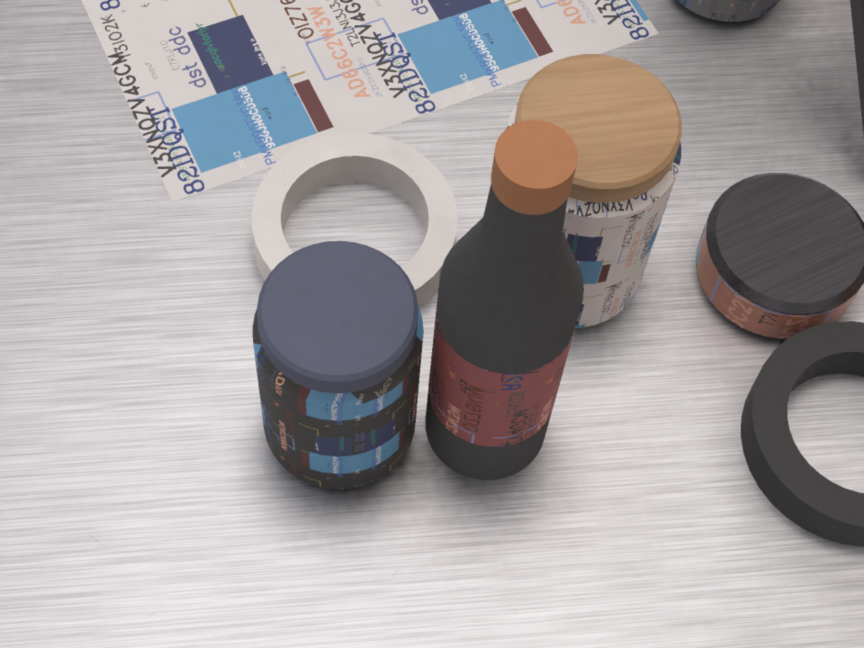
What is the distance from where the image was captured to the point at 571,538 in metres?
0.71

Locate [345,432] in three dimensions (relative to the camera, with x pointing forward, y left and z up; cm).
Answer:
(65.1, 3.8, -4.8)

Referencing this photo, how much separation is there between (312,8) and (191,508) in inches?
12.28

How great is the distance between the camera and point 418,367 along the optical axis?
656 millimetres

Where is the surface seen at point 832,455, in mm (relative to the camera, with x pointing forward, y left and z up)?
(735, -198, -65)

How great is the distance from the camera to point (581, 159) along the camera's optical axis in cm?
65.5

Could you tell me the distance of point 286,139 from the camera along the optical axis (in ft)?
2.66

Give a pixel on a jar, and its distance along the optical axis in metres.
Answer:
(338, 363), 0.615 metres

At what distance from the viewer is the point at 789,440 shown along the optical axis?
712mm

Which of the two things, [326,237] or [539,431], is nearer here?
[539,431]

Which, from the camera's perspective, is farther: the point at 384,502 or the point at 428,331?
the point at 428,331

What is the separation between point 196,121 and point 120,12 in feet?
0.30

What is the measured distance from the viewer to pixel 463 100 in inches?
32.65

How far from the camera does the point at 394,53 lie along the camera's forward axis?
84.3 cm

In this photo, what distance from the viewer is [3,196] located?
0.79 metres

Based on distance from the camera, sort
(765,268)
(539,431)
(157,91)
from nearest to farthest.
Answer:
(539,431) < (765,268) < (157,91)

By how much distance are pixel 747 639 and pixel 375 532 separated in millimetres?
180

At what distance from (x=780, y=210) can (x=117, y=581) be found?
0.38 metres
